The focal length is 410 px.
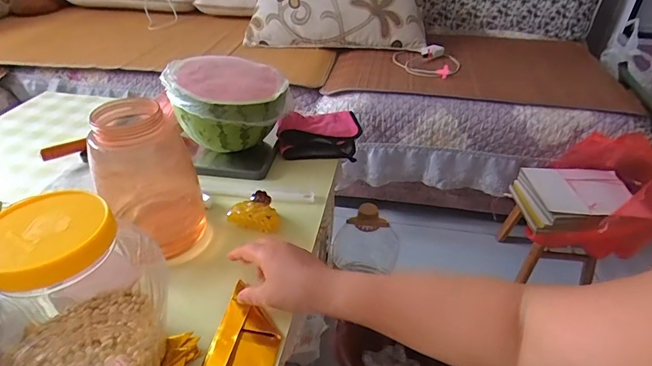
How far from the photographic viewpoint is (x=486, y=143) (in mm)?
1120

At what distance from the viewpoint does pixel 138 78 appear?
1.292 metres

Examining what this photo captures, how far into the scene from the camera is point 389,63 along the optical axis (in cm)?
129.6

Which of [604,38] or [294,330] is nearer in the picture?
[294,330]

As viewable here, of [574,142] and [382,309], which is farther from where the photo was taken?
[574,142]

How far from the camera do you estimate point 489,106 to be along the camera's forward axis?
1076 millimetres

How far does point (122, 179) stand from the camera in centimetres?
47.0

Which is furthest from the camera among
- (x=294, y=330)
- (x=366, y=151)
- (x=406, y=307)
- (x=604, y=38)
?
(x=604, y=38)

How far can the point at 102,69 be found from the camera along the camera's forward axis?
4.234ft

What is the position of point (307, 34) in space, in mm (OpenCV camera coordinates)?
(-65, -513, 1403)

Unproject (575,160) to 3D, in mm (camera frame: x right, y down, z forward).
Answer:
(666, -61, 1086)

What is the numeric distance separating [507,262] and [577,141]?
426 millimetres

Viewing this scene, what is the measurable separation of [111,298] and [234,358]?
0.151 m

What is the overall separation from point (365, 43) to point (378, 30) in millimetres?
64

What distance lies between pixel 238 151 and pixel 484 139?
701 millimetres

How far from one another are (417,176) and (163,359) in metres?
0.956

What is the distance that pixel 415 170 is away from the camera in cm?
121.6

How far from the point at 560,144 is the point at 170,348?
106.6cm

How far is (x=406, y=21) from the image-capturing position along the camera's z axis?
140.4 cm

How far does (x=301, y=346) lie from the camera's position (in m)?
0.751

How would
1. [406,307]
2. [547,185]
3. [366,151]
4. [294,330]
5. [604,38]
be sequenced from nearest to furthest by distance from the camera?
1. [406,307]
2. [294,330]
3. [547,185]
4. [366,151]
5. [604,38]

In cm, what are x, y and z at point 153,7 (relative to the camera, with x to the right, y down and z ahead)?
(-74.1, -75.3, 174.4)

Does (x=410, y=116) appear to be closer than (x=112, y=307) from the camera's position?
No
